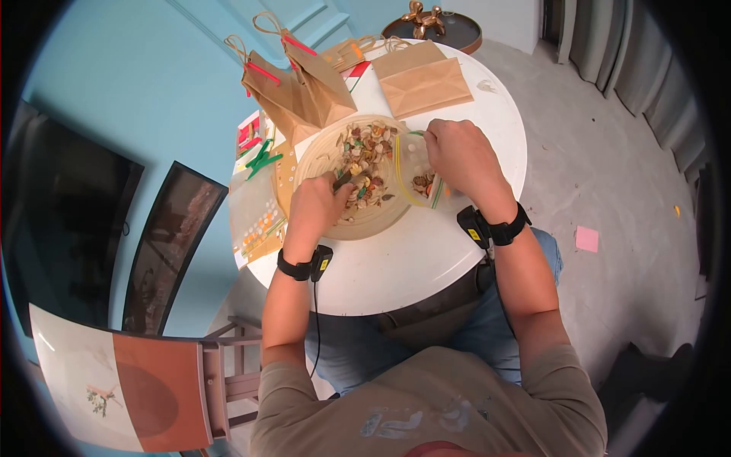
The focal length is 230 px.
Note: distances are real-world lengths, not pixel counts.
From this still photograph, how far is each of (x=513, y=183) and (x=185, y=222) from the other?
135.8 centimetres

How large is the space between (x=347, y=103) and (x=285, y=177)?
0.267 m

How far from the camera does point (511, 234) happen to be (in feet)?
0.824

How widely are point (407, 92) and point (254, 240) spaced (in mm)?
546

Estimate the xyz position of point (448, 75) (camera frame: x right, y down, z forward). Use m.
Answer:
(0.220, -0.354, 0.450)

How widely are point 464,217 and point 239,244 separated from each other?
23.02 inches

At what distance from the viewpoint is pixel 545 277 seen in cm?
24.6

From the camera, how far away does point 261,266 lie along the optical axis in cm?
56.2

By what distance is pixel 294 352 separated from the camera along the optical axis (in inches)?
14.81

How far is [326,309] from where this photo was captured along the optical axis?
466mm

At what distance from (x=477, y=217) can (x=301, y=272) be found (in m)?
0.291

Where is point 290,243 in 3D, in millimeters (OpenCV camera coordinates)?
(-110, 35, 379)

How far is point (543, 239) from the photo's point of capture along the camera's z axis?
0.344m

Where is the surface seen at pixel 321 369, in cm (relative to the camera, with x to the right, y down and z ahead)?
(-9.0, 37.1, 50.3)

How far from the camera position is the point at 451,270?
1.275 feet

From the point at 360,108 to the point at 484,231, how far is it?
18.25 inches

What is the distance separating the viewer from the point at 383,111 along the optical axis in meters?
0.545

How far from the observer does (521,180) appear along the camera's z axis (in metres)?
0.375
